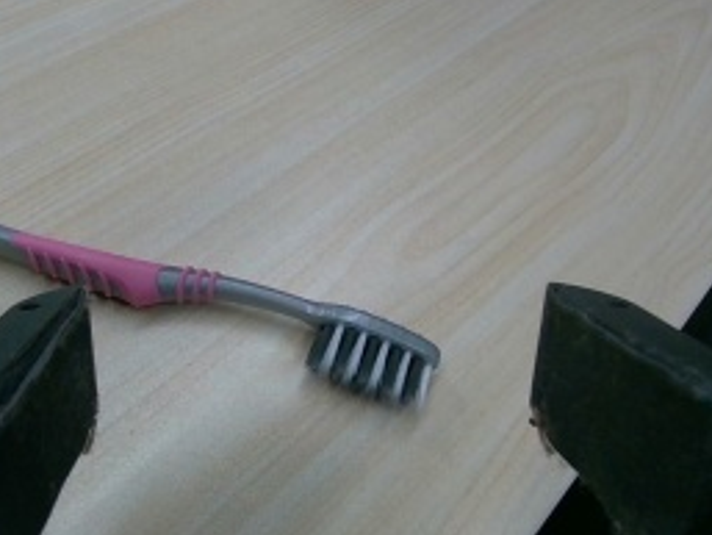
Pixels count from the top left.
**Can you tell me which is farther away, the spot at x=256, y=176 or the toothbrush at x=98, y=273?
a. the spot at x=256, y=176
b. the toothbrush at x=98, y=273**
a

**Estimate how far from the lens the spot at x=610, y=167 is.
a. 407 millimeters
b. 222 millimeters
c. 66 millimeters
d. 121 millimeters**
b

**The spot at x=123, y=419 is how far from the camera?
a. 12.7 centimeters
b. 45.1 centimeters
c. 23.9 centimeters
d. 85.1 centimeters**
a

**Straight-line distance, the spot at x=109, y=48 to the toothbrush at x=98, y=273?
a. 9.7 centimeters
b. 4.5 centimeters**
a

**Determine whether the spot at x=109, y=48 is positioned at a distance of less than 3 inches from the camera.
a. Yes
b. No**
b

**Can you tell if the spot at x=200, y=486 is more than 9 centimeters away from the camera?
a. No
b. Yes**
b

